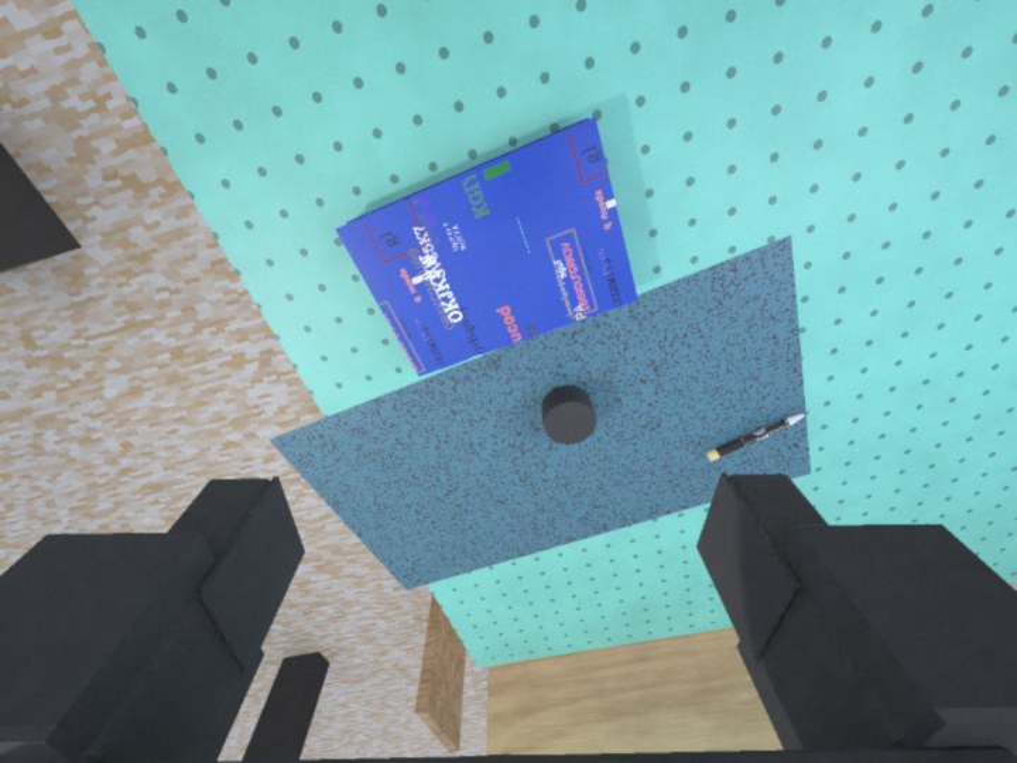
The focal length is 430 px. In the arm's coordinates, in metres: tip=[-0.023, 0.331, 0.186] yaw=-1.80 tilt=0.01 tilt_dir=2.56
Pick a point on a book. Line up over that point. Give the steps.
Book: pixel (497, 250)
Where the gripper would land: (501, 244)
Error right in the picture ~ -0.003 m
Error up in the picture ~ -0.005 m
Picture right, in the arm's axes = (cos(yaw), sin(yaw)) = (cos(-1.80), sin(-1.80)) = (-0.227, -0.974)
Picture up, in the arm's axes = (-sin(yaw), cos(yaw)) = (0.974, -0.227)
Move = error right * picture right + error up * picture up = -0.003 * (-0.227, -0.974) + (-0.005) * (0.974, -0.227) = (-0.004, 0.004) m
New position = tip + move = (-0.023, 0.331) + (-0.004, 0.004) = (-0.027, 0.335) m
Distance to move = sqrt((-0.004)**2 + 0.004**2) = 0.006 m
Lined up to begin with (within 0.02 m)? 0.006 < 0.02, so yes
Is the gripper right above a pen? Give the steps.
Pen: pixel (753, 437)
Where the gripper would land: (501, 244)
Error right in the picture ~ 0.239 m
Error up in the picture ~ -0.184 m
Picture right, in the arm's axes = (cos(yaw), sin(yaw)) = (cos(-1.80), sin(-1.80)) = (-0.227, -0.974)
Picture up, in the arm's axes = (-sin(yaw), cos(yaw)) = (0.974, -0.227)
Move = error right * picture right + error up * picture up = 0.239 * (-0.227, -0.974) + (-0.184) * (0.974, -0.227) = (-0.233, -0.191) m
New position = tip + move = (-0.023, 0.331) + (-0.233, -0.191) = (-0.256, 0.140) m
Distance to move = sqrt((-0.233)**2 + (-0.191)**2) = 0.301 m
Lined up (within 0.02 m)? 0.301 >= 0.02, so no
